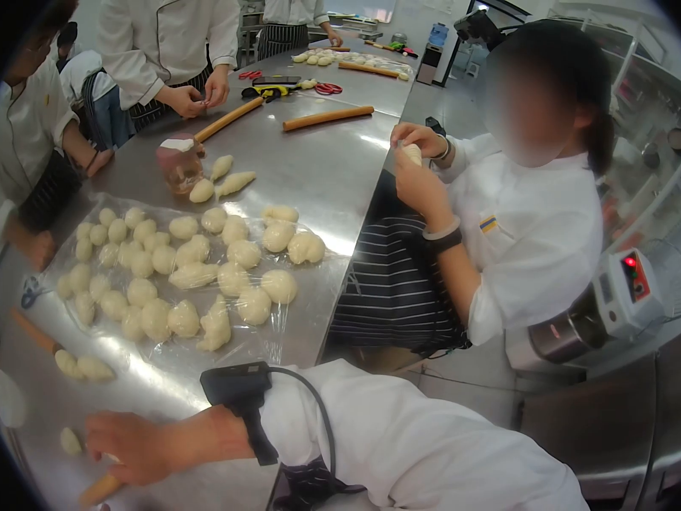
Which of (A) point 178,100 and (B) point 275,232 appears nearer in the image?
(B) point 275,232

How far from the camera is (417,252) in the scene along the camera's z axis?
435mm

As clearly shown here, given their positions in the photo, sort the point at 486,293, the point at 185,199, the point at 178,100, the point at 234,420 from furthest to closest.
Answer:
the point at 178,100
the point at 185,199
the point at 486,293
the point at 234,420

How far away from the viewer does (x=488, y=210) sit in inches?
15.31

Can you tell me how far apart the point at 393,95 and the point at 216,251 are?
34.43 inches

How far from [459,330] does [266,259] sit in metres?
0.459

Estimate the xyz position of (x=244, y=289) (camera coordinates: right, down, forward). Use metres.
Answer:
(-0.130, 0.046, 0.334)

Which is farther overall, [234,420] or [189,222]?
[189,222]

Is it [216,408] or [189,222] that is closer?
[216,408]

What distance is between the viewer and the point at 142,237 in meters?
0.355

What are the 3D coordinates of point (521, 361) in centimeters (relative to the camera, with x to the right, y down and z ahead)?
(85.6, 50.5, 94.7)

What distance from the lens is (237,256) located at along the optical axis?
1.178ft

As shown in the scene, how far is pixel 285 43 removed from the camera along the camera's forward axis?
1.167 meters

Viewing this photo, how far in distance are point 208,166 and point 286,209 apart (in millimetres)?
267

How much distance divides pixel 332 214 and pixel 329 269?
0.117 metres

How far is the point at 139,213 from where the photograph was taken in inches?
15.28

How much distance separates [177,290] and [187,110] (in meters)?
0.565

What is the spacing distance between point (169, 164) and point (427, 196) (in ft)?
1.551

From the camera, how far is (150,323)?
275mm

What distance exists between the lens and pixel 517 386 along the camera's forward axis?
1.004 metres

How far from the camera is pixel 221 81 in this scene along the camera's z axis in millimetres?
591

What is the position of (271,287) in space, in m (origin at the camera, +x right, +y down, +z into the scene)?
(-0.093, 0.043, 0.343)

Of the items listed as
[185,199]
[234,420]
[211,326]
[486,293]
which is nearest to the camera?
[234,420]
